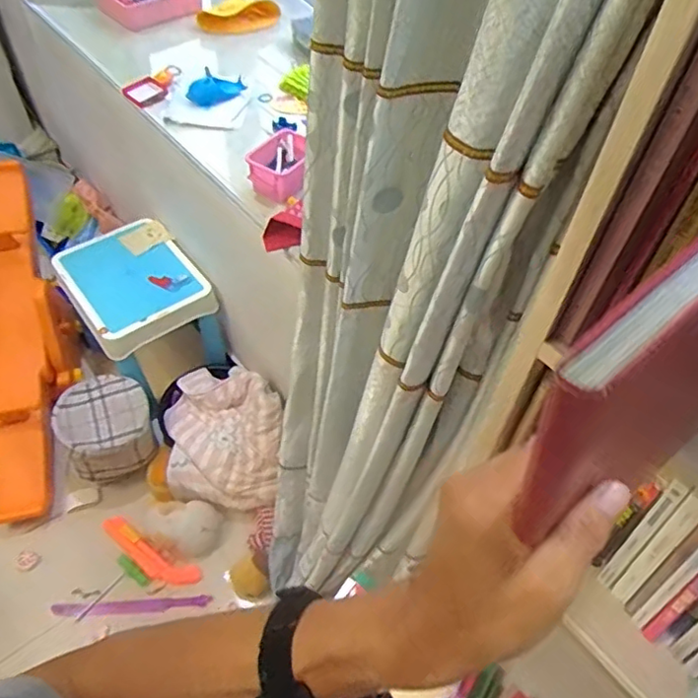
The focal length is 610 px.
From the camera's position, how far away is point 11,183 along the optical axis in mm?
2172

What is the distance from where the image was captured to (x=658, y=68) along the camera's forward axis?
336 millimetres

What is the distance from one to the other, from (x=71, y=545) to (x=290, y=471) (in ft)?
3.35

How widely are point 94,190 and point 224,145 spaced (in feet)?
2.89

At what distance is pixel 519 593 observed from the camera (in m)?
0.29

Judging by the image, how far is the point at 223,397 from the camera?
6.913 ft

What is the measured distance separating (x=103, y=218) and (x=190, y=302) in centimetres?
71.1

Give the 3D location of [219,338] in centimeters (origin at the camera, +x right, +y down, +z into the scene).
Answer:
(-47.9, -3.8, 224.3)

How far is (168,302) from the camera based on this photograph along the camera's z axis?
2.15 meters

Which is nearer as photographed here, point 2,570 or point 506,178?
point 506,178

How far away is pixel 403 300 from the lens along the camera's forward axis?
2.233 feet

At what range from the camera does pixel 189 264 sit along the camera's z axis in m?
2.20

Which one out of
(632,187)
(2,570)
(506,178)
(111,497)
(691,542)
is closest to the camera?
(632,187)

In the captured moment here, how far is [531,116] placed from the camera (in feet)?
1.43

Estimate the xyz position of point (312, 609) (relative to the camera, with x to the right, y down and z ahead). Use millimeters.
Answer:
(-22, 154, 358)

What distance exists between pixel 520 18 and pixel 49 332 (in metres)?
1.95

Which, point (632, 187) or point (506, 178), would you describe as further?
point (506, 178)

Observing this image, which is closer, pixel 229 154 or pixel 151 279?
pixel 229 154

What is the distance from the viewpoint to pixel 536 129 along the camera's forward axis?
17.63 inches

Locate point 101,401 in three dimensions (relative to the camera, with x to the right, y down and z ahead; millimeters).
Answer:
(-792, 168, 1938)

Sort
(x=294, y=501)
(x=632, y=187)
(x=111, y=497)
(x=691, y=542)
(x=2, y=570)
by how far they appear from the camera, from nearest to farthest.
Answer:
1. (x=632, y=187)
2. (x=691, y=542)
3. (x=294, y=501)
4. (x=2, y=570)
5. (x=111, y=497)

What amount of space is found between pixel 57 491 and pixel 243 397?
0.65m

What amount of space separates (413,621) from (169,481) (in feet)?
6.00
